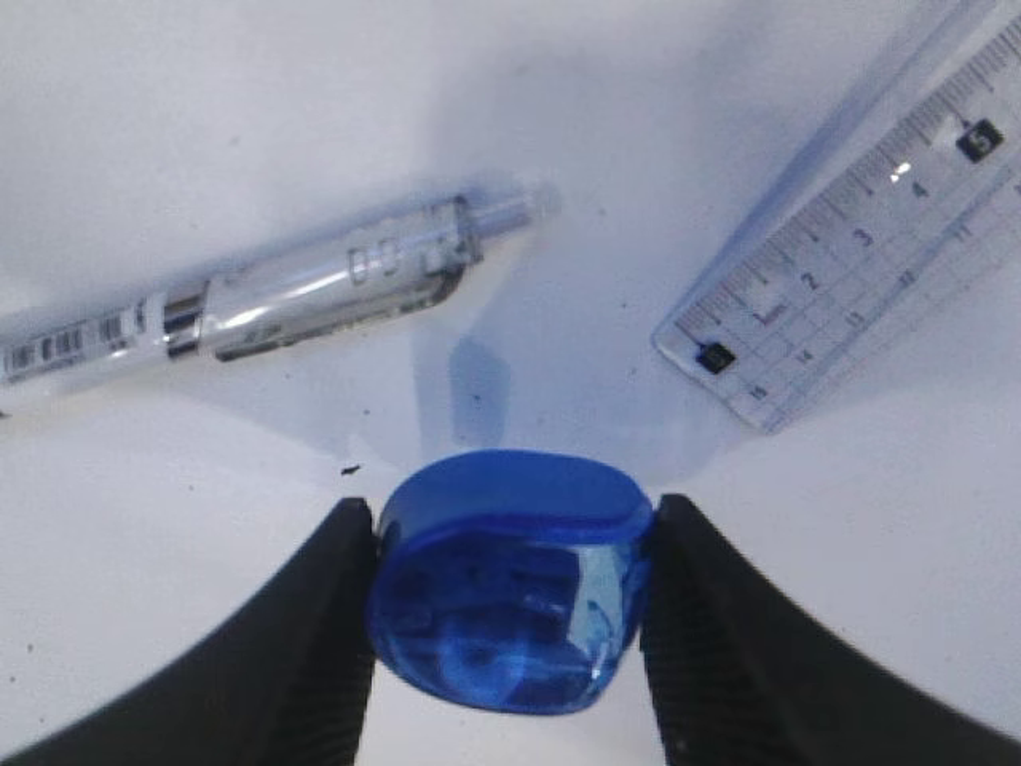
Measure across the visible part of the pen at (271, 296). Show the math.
Actual size ≈ 1.4 cm
Edges: (260, 260), (286, 345)
Size in the image = √((286 - 260)² + (345 - 260)²) = 89 px
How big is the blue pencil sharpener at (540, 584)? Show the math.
Actual size ≈ 3.7 cm
Edges: (381, 562), (645, 599)
Size in the image = √((645 - 381)² + (599 - 562)²) = 267 px
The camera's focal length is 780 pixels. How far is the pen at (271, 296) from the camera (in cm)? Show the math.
Depth = focal length × actual size / size in the image = 780 × 1.4 / 89 = 12.3 cm
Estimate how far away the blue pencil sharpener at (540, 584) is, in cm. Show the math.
Depth = focal length × actual size / size in the image = 780 × 3.7 / 267 = 10.8 cm
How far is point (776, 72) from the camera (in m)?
0.113
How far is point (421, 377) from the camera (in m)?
0.138
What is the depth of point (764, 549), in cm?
15.7
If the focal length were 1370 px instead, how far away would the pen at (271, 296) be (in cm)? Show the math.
Depth = focal length × actual size / size in the image = 1370 × 1.4 / 89 = 21.6 cm
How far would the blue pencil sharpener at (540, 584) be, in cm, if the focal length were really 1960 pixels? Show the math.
Depth = focal length × actual size / size in the image = 1960 × 3.7 / 267 = 27.2 cm
